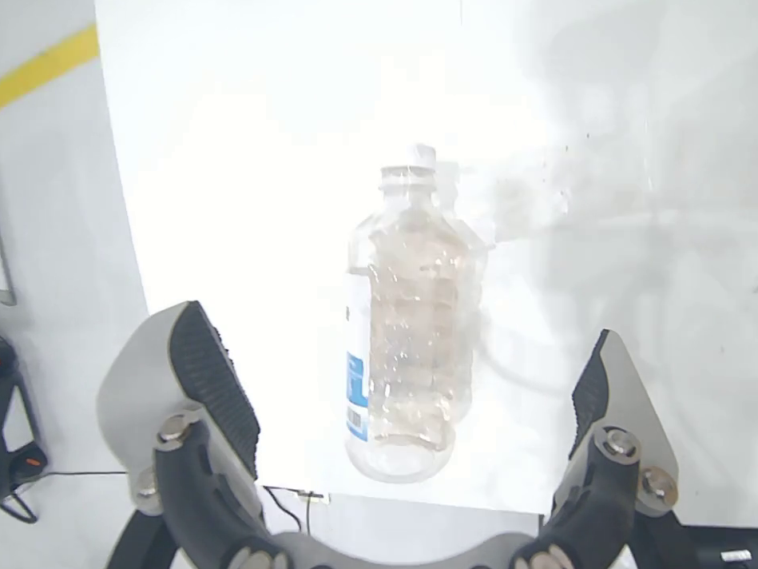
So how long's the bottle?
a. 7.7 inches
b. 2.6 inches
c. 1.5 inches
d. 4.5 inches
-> a. 7.7 inches
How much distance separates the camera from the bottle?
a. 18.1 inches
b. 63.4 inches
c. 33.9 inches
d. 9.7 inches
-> d. 9.7 inches
